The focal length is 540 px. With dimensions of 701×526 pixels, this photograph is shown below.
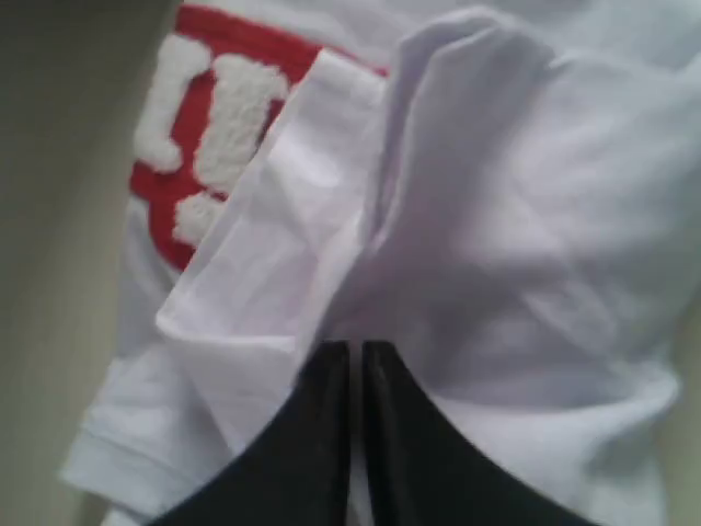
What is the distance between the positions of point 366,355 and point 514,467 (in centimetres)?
4.7

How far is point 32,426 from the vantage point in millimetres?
233

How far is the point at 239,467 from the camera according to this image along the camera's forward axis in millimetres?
76

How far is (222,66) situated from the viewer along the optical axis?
17.7 cm

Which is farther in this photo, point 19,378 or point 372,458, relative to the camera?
point 19,378

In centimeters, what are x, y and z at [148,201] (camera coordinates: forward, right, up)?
(18.6, -6.8, 2.0)

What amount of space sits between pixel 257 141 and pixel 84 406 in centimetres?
13.2

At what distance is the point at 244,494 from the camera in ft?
0.225

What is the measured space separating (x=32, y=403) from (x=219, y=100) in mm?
154

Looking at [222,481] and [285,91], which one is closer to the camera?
[222,481]

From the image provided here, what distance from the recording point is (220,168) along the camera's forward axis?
6.91 inches

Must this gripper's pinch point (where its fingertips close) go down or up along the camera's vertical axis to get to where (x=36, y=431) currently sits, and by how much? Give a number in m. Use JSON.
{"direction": "down", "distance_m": 0.038}

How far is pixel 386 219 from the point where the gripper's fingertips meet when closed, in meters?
0.044

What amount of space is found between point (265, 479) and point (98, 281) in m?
0.183

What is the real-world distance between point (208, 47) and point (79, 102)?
99 mm

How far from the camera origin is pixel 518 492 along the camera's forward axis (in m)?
0.068

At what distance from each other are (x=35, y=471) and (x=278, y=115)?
0.178 metres

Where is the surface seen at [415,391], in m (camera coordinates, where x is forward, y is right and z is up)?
(0.097, 0.011, -0.023)

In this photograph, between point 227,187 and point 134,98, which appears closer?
point 227,187

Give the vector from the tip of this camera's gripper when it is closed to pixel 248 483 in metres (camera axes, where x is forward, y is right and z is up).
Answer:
(-0.048, -0.015, 0.004)

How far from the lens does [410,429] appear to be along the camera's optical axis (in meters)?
0.085

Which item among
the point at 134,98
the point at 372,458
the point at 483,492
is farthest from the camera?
the point at 134,98

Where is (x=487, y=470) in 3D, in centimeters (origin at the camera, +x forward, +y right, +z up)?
(7.4, 1.8, -2.7)

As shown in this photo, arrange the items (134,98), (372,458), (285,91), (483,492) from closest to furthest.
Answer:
(483,492) → (372,458) → (285,91) → (134,98)

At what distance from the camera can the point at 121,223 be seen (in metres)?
0.229

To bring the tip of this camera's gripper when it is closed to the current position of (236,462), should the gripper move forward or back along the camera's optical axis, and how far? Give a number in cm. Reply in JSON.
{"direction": "back", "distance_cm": 4.3}

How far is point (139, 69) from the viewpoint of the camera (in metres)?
0.236
